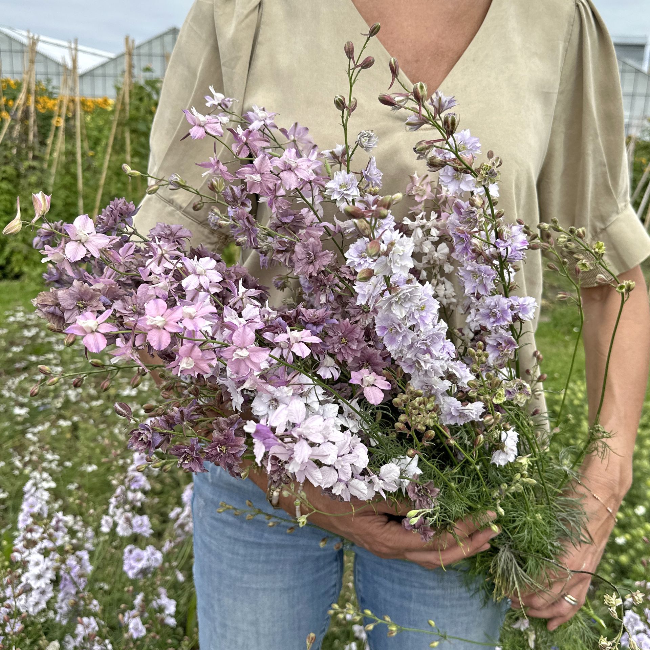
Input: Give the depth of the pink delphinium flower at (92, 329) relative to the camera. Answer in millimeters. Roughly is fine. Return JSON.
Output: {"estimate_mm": 661}
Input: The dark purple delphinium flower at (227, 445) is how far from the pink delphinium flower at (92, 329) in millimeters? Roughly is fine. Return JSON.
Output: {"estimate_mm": 145}
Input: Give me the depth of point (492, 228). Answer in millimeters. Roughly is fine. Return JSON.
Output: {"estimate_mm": 756}
